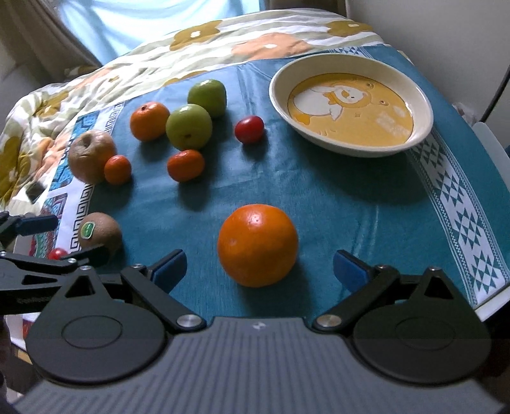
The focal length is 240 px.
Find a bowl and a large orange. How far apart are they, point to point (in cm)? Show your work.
Bowl: at (411, 139), depth ≈ 20.6 cm
Large orange: at (258, 245), depth ≈ 14.8 cm
Difference in the image plane ≈ 18.4 cm
Depth difference = 20.6 - 14.8 = 5.8 cm
Straight-line distance = √(difference in the image plane² + depth difference²) = √(18.4² + 5.8²) = 19.3 cm
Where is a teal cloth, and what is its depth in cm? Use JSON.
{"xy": [334, 203], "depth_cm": 20.7}
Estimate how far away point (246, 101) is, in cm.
30.3
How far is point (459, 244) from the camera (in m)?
0.16
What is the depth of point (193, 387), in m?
0.03
